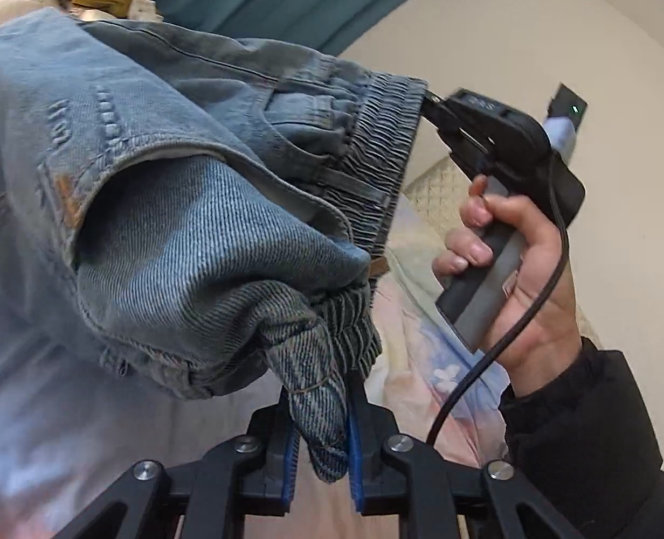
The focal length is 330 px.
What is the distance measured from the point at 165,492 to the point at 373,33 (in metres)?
2.02

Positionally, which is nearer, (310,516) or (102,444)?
(102,444)

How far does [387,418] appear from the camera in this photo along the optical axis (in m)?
0.09

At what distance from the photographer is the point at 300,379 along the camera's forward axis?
88 mm

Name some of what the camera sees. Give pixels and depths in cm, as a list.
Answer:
- jeans [146, 187]: 8.6 cm

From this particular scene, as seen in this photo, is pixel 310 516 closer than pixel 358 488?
No

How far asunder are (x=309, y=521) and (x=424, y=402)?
14.33 inches

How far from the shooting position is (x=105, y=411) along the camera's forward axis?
0.18 meters

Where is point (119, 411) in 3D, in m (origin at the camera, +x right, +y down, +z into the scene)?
(-0.159, 0.104, 0.193)

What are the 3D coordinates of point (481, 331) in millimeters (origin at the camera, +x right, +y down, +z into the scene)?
(100, 40, 201)

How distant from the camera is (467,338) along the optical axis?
0.20 meters

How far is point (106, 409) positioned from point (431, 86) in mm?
1610

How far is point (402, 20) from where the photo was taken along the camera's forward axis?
4.653 ft

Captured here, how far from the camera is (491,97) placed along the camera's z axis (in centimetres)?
118.2

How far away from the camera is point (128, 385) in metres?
0.22

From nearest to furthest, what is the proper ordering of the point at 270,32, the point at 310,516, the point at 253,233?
the point at 253,233 → the point at 310,516 → the point at 270,32

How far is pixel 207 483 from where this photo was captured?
0.06 metres

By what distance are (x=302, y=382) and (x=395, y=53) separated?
1798 millimetres
